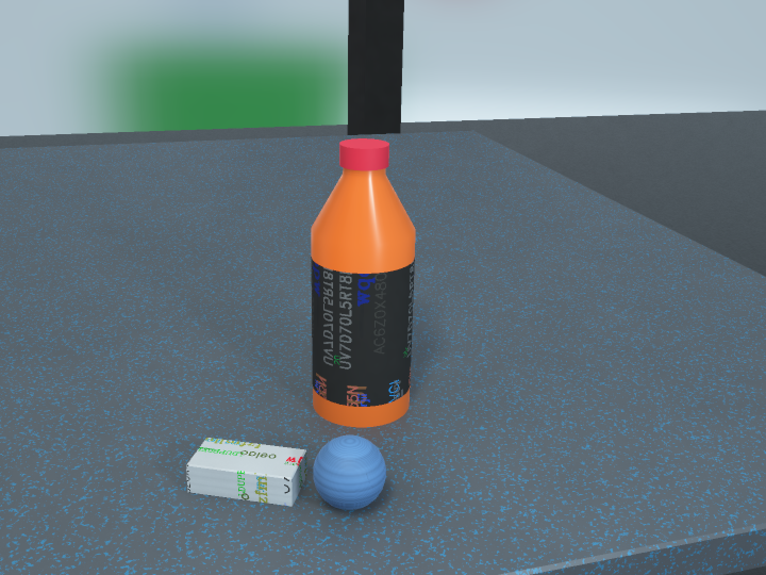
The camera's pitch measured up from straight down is 69 degrees.
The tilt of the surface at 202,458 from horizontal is 0 degrees.
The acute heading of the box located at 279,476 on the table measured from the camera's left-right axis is 11 degrees.
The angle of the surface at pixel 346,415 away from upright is 0 degrees.
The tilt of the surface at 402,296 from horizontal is 90 degrees.
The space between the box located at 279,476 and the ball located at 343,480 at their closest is 10mm.
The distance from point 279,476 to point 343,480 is 39mm.
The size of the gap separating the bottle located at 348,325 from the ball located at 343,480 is 61mm.
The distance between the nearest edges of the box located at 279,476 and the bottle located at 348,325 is 61mm.
